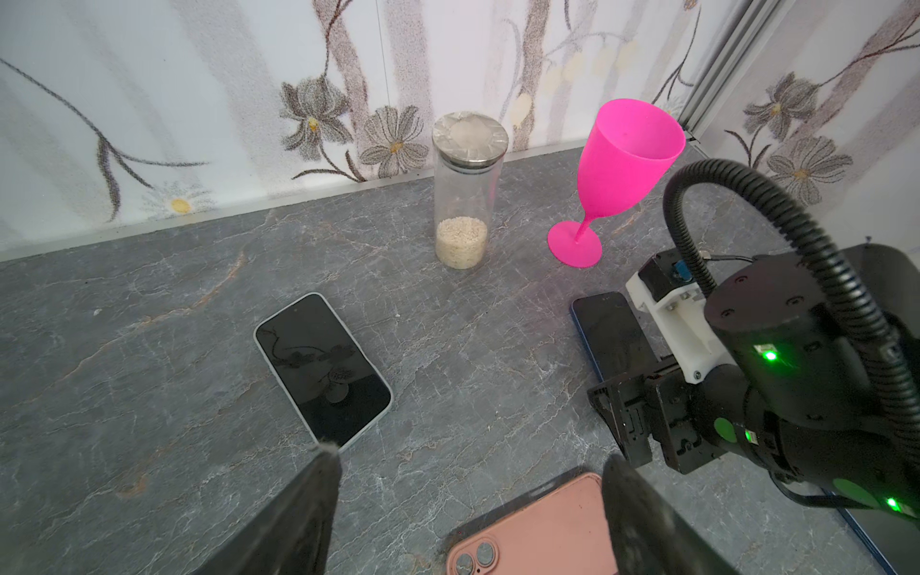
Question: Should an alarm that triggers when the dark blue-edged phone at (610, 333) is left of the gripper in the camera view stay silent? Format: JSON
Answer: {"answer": "yes"}

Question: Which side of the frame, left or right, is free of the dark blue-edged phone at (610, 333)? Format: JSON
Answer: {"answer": "left"}

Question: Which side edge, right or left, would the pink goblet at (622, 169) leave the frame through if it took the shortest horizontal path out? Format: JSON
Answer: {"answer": "right"}

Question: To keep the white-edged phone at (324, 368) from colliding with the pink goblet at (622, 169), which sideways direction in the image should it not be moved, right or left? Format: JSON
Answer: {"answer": "right"}

